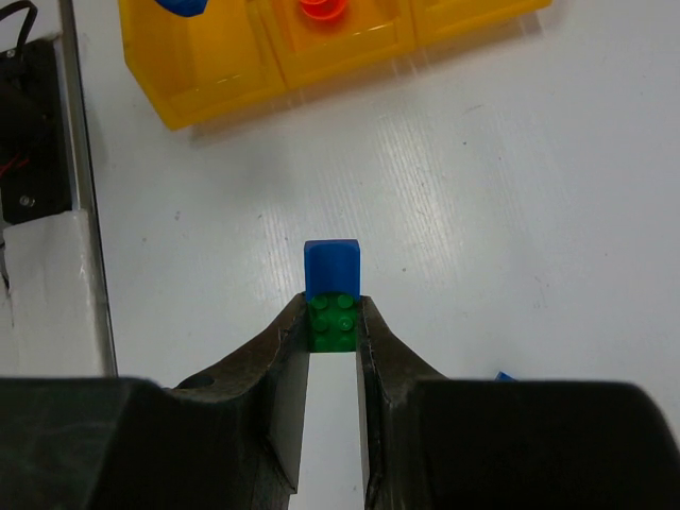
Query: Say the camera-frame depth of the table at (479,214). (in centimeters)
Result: Its depth is about 36.1 centimeters.
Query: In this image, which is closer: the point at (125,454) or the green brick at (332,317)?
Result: The nearer one is the point at (125,454).
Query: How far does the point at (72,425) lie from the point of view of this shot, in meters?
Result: It's 0.031 meters away.
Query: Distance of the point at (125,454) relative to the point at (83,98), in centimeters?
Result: About 52.5 centimeters.
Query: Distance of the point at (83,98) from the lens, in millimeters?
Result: It's about 443 millimeters away.
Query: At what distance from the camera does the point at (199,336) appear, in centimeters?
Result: About 37.9 centimeters.
